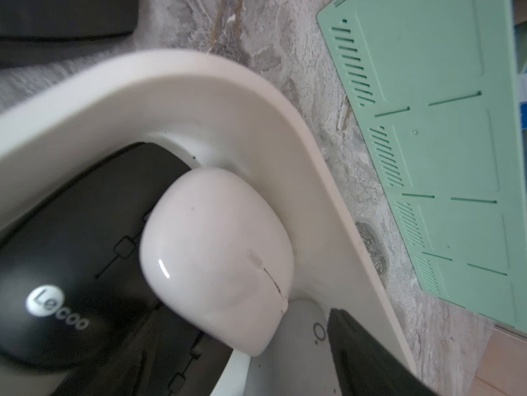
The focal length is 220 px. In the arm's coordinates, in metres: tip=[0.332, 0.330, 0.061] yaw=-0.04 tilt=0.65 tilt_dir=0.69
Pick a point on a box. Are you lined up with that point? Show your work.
Box: at (181, 79)
Spot straight below the gripper: (245, 320)
Error right in the image ≈ -0.031 m
Error up in the image ≈ 0.081 m
Image right, in the arm's axes = (cos(yaw), sin(yaw)) = (cos(-0.04), sin(-0.04)) = (0.999, -0.040)
Image up, in the arm's axes = (-sin(yaw), cos(yaw)) = (0.040, 0.999)
Move = error right × image right + error up × image up = -0.031 × (0.999, -0.040) + 0.081 × (0.040, 0.999) = (-0.028, 0.082) m
Goal = tip + move = (0.332, 0.330) + (-0.028, 0.082) = (0.304, 0.412) m
Distance to move = √((-0.028)² + 0.082²) = 0.087 m
Lined up (within 0.02 m)? 0.087 ≥ 0.02, so no
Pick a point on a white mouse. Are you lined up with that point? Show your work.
White mouse: at (215, 253)
Spot straight below the gripper: (245, 320)
Error right in the image ≈ -0.015 m
Error up in the image ≈ 0.029 m
Image right, in the arm's axes = (cos(yaw), sin(yaw)) = (cos(-0.04), sin(-0.04)) = (0.999, -0.040)
Image up, in the arm's axes = (-sin(yaw), cos(yaw)) = (0.040, 0.999)
Move = error right × image right + error up × image up = -0.015 × (0.999, -0.040) + 0.029 × (0.040, 0.999) = (-0.014, 0.030) m
Goal = tip + move = (0.332, 0.330) + (-0.014, 0.030) = (0.318, 0.360) m
Distance to move = √((-0.014)² + 0.030²) = 0.033 m
Lined up (within 0.02 m)? 0.033 ≥ 0.02, so no
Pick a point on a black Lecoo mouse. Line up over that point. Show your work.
Black Lecoo mouse: at (71, 274)
Spot straight below the gripper: (245, 320)
Error right in the image ≈ -0.061 m
Error up in the image ≈ 0.026 m
Image right, in the arm's axes = (cos(yaw), sin(yaw)) = (cos(-0.04), sin(-0.04)) = (0.999, -0.040)
Image up, in the arm's axes = (-sin(yaw), cos(yaw)) = (0.040, 0.999)
Move = error right × image right + error up × image up = -0.061 × (0.999, -0.040) + 0.026 × (0.040, 0.999) = (-0.060, 0.028) m
Goal = tip + move = (0.332, 0.330) + (-0.060, 0.028) = (0.272, 0.358) m
Distance to move = √((-0.060)² + 0.028²) = 0.066 m
Lined up already (within 0.02 m)? 0.066 ≥ 0.02, so no
